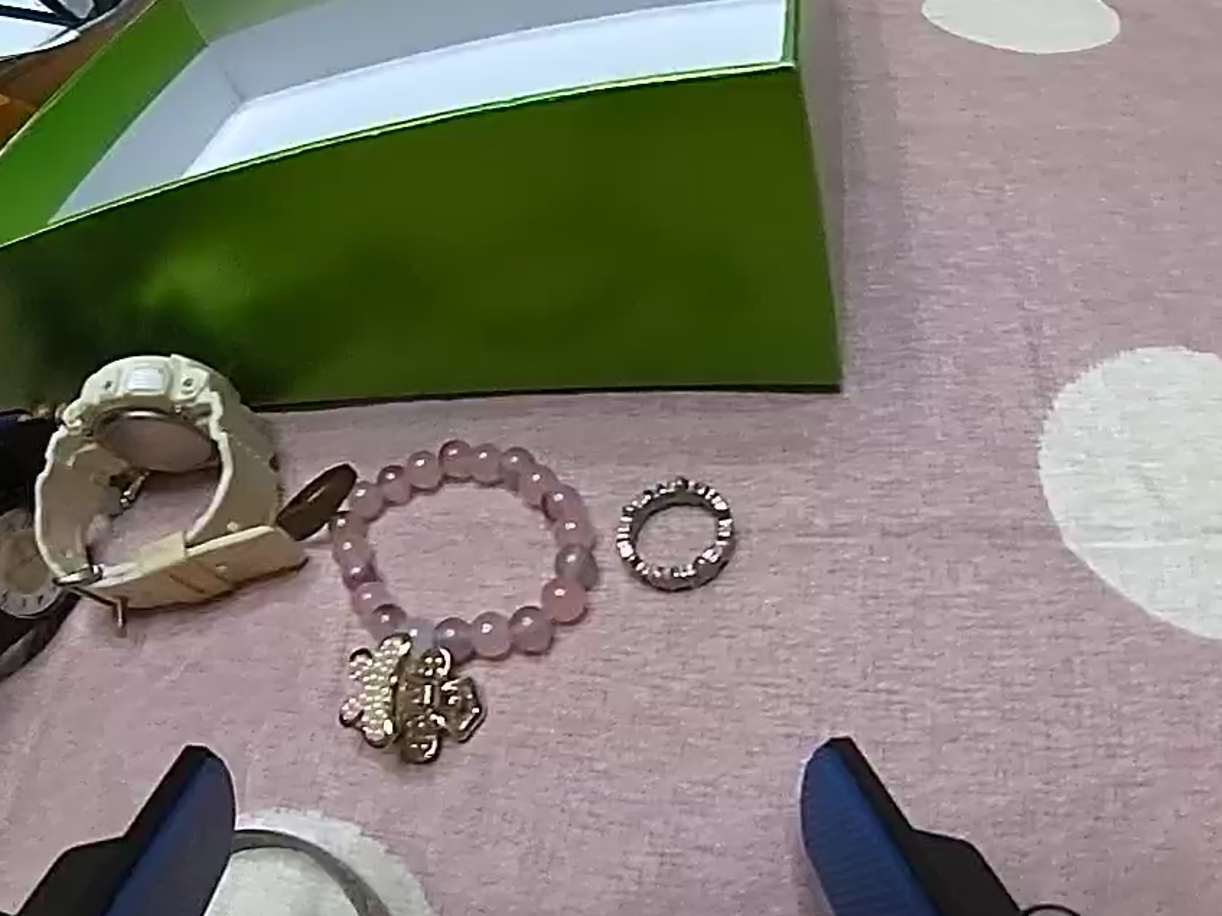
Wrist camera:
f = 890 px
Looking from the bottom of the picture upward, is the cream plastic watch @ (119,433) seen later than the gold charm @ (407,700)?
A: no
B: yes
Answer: B
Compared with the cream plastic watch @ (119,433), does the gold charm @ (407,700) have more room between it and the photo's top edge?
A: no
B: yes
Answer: B
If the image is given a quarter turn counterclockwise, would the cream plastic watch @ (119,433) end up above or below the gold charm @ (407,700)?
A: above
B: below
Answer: B
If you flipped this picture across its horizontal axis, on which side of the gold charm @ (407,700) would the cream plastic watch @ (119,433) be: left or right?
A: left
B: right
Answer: A
